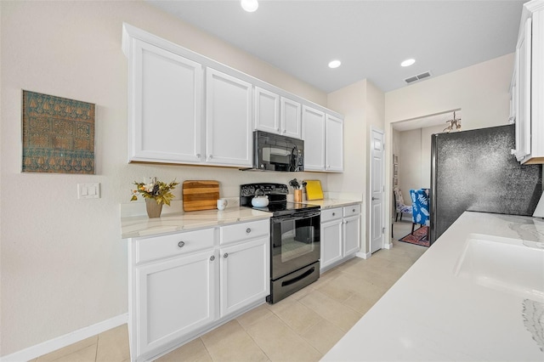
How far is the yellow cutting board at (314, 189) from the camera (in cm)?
321.7
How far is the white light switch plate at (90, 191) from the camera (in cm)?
158.1
